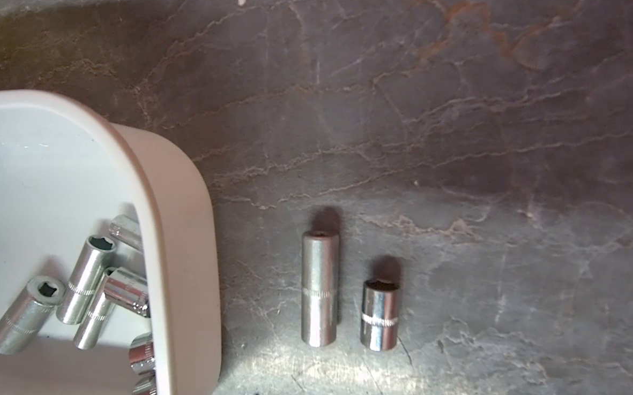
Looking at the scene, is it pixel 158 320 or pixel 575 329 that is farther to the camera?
pixel 575 329

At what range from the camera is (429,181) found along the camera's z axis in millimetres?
160

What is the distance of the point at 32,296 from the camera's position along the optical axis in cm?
19.1

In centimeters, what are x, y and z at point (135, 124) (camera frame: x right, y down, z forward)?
(-9.5, -3.5, 18.9)

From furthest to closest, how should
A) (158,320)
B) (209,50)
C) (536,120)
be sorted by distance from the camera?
(209,50) > (536,120) > (158,320)

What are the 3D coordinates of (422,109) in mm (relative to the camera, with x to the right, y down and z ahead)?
(45, -35, 159)

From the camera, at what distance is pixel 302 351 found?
0.18m

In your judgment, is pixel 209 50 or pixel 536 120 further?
pixel 209 50

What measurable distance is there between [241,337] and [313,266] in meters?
0.06

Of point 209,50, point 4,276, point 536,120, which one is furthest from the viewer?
point 4,276

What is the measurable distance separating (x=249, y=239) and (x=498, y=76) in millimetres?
130

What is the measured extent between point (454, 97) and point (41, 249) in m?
0.24

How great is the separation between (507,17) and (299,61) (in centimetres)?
8.6

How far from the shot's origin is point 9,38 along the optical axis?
20.2 cm

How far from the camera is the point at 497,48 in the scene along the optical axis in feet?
0.50

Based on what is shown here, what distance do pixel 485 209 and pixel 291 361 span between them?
116 mm

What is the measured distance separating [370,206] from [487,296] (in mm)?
63

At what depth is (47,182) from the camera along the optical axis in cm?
20.4

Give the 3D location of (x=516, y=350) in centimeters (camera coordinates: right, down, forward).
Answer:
(8.8, 6.4, 15.9)

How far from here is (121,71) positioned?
0.617ft

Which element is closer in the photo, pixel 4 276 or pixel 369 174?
pixel 369 174

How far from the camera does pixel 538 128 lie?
0.15 meters

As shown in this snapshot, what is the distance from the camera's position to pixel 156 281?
0.386 feet
